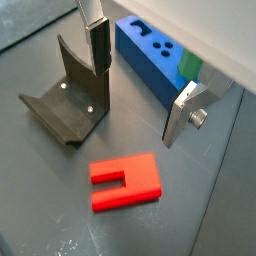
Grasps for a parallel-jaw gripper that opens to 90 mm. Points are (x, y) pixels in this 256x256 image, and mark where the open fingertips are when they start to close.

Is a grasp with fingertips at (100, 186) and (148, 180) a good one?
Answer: No

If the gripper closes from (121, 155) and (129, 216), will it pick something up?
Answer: Yes

